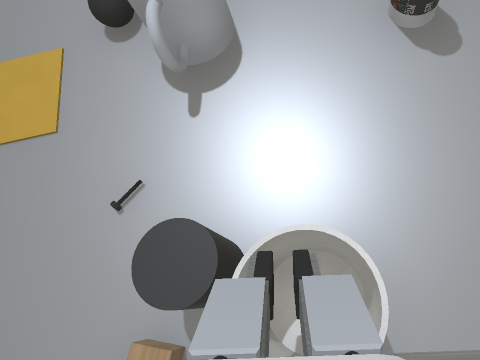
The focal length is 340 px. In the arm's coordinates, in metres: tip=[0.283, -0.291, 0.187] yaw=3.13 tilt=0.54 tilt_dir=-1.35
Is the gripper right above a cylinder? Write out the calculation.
Cylinder: at (181, 264)
Spot straight below the gripper: (299, 278)
Gap right in the picture: about -0.063 m
Gap up in the picture: about 0.006 m
Picture right, in the arm's axes = (cos(yaw), sin(yaw)) = (cos(3.13), sin(3.13)) = (-1.000, 0.012)
Picture up, in the arm's axes = (-sin(yaw), cos(yaw)) = (-0.012, -1.000)
Move = gap right * picture right + gap up * picture up = -0.063 * (-1.000, 0.012) + 0.006 * (-0.012, -1.000) = (0.063, -0.007) m
New position = tip + move = (0.283, -0.291) + (0.063, -0.007) = (0.346, -0.298) m
Length of the move = sqrt(0.063^2 + (-0.007)^2) = 0.063 m
Lined up (within 0.02 m)? 0.063 >= 0.02, so no
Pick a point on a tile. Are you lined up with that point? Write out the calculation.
Tile: at (14, 101)
Spot straight below the gripper: (299, 278)
Gap right in the picture: about -0.284 m
Gap up in the picture: about 0.184 m
Picture right, in the arm's axes = (cos(yaw), sin(yaw)) = (cos(3.13), sin(3.13)) = (-1.000, 0.012)
Picture up, in the arm's axes = (-sin(yaw), cos(yaw)) = (-0.012, -1.000)
Move = gap right * picture right + gap up * picture up = -0.284 * (-1.000, 0.012) + 0.184 * (-0.012, -1.000) = (0.282, -0.187) m
New position = tip + move = (0.283, -0.291) + (0.282, -0.187) = (0.565, -0.478) m
Length of the move = sqrt(0.282^2 + (-0.187)^2) = 0.338 m
Lined up (within 0.02 m)? 0.338 >= 0.02, so no
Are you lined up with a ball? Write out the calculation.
Ball: at (112, 12)
Spot straight below the gripper: (299, 278)
Gap right in the picture: about -0.170 m
Gap up in the picture: about 0.255 m
Picture right, in the arm's axes = (cos(yaw), sin(yaw)) = (cos(3.13), sin(3.13)) = (-1.000, 0.012)
Picture up, in the arm's axes = (-sin(yaw), cos(yaw)) = (-0.012, -1.000)
Move = gap right * picture right + gap up * picture up = -0.170 * (-1.000, 0.012) + 0.255 * (-0.012, -1.000) = (0.167, -0.257) m
New position = tip + move = (0.283, -0.291) + (0.167, -0.257) = (0.450, -0.548) m
Length of the move = sqrt(0.167^2 + (-0.257)^2) = 0.306 m
Lined up (within 0.02 m)? 0.306 >= 0.02, so no
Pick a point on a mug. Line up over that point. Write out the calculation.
Mug: at (186, 29)
Spot straight below the gripper: (299, 278)
Gap right in the picture: about -0.084 m
Gap up in the picture: about 0.206 m
Picture right, in the arm's axes = (cos(yaw), sin(yaw)) = (cos(3.13), sin(3.13)) = (-1.000, 0.012)
Picture up, in the arm's axes = (-sin(yaw), cos(yaw)) = (-0.012, -1.000)
Move = gap right * picture right + gap up * picture up = -0.084 * (-1.000, 0.012) + 0.206 * (-0.012, -1.000) = (0.082, -0.207) m
New position = tip + move = (0.283, -0.291) + (0.082, -0.207) = (0.365, -0.498) m
Length of the move = sqrt(0.082^2 + (-0.207)^2) = 0.223 m
Lined up to begin with (within 0.02 m)? 0.223 >= 0.02, so no
